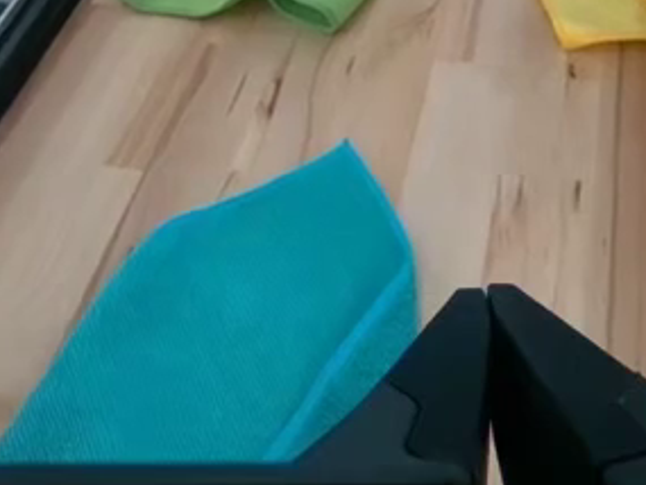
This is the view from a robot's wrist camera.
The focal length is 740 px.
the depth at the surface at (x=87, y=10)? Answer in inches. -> 17.9 inches from the camera.
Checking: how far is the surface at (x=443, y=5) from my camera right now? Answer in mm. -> 407 millimeters.
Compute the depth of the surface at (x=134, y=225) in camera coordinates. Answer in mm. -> Approximately 362 millimeters.
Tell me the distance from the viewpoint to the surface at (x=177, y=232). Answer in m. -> About 0.345 meters from the camera.
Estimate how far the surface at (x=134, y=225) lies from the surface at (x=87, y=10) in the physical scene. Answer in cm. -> Roughly 17.1 centimeters.
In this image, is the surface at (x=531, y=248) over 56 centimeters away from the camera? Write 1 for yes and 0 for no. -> 0
